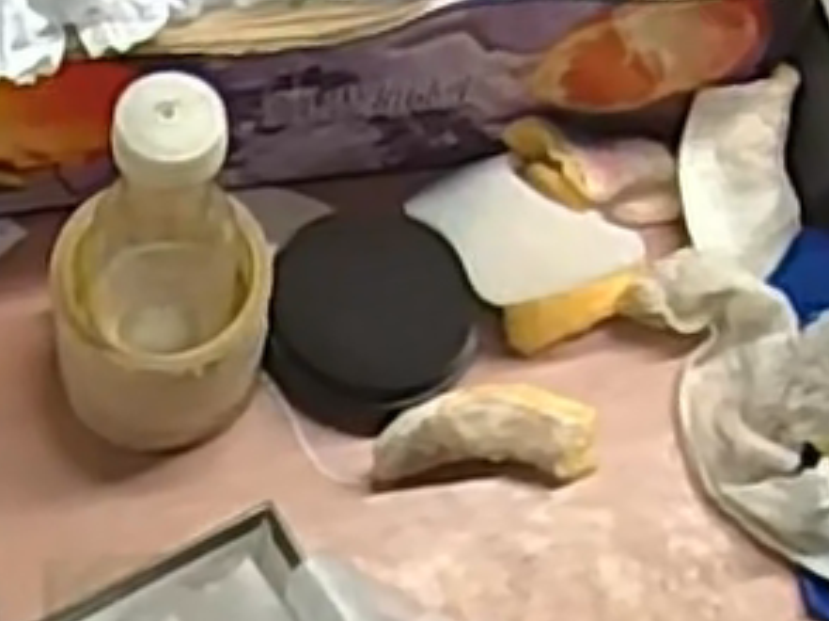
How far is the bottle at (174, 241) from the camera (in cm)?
65.4
